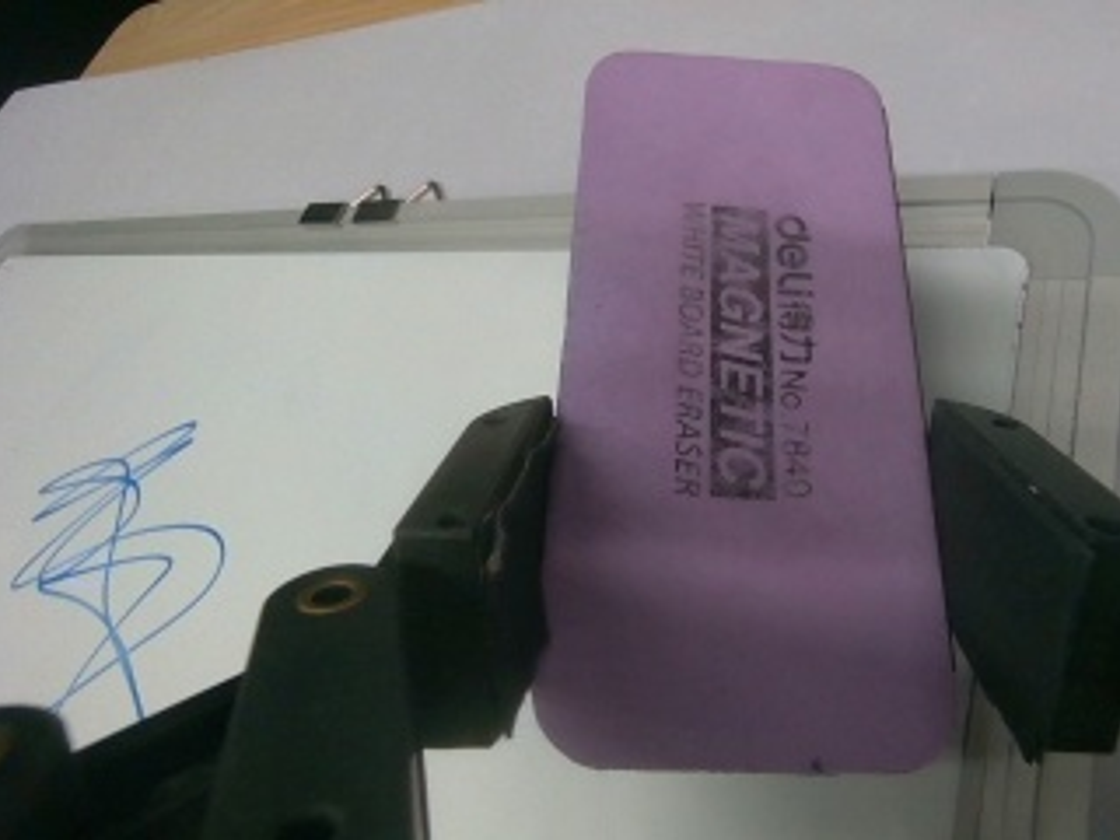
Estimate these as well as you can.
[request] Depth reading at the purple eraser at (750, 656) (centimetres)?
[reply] 8.5 cm
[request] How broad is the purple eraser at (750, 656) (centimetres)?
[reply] 4.5 cm
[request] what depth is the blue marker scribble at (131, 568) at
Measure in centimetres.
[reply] 21.2 cm
